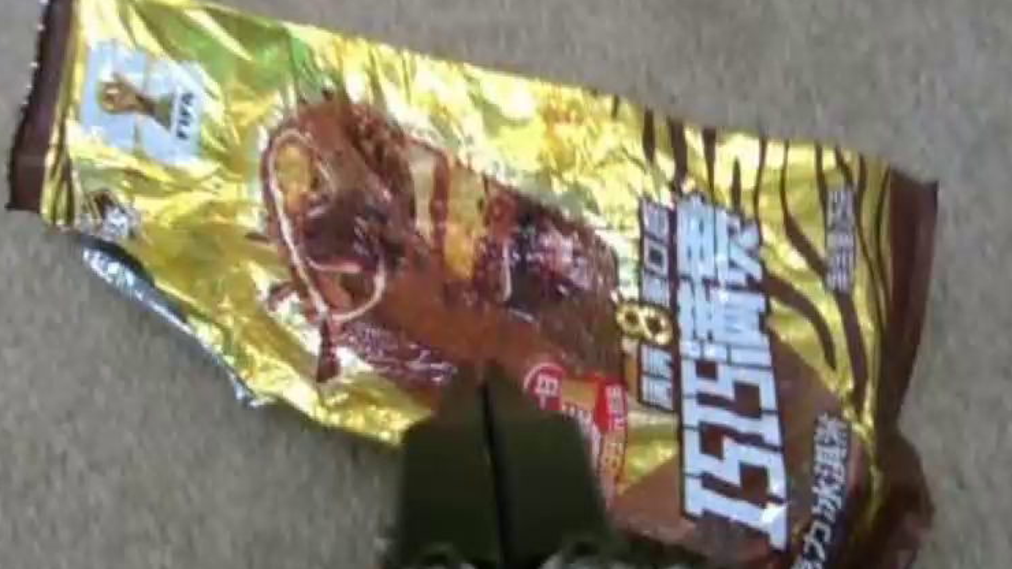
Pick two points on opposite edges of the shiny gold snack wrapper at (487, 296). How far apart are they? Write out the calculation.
Real span ≈ 20.3 cm
Edge pixels: (10, 184), (903, 395)
Span in the image = sqrt((903 - 10)^2 + (395 - 184)^2) = 918 px
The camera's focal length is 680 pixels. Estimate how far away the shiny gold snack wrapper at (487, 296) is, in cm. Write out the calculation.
Distance = focal length * real span / span in the image = 680 * 20.3 / 918 = 15.0 cm
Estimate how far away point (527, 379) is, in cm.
13.6
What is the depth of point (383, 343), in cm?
14.4
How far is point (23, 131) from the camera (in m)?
0.17
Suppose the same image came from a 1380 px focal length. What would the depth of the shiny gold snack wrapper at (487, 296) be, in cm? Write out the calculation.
Distance = focal length * real span / span in the image = 1380 * 20.3 / 918 = 30.5 cm
